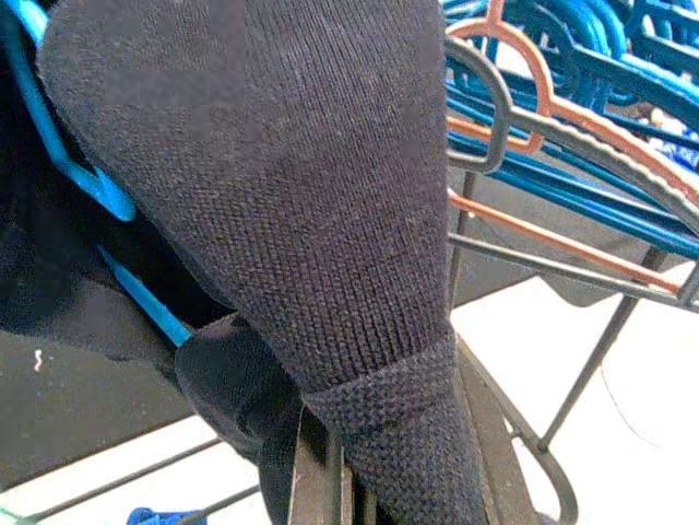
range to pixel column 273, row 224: 0.060 m.
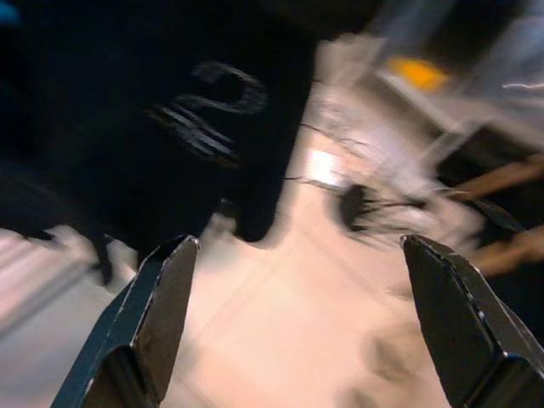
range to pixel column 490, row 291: 0.078 m.
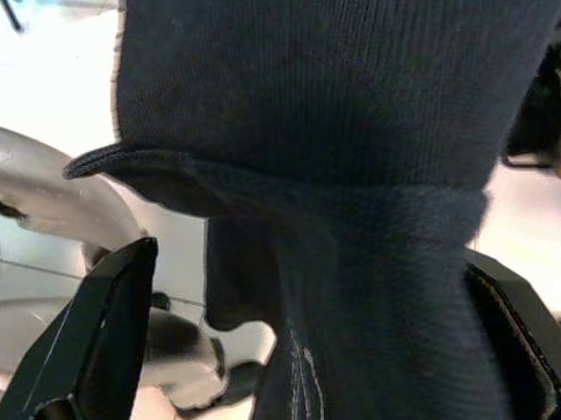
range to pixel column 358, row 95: 0.063 m.
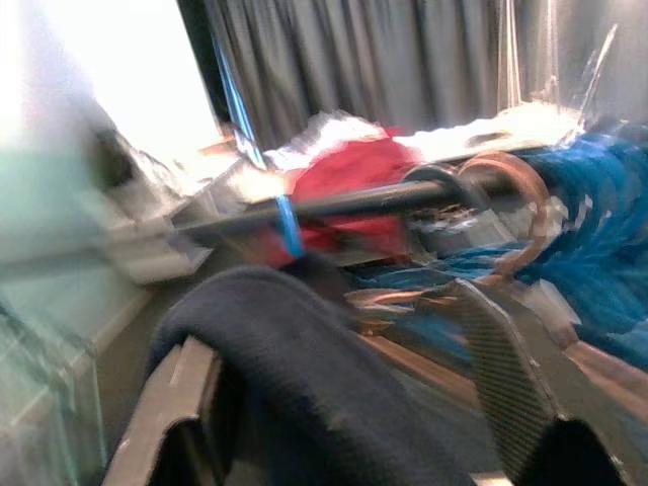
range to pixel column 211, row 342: 0.077 m.
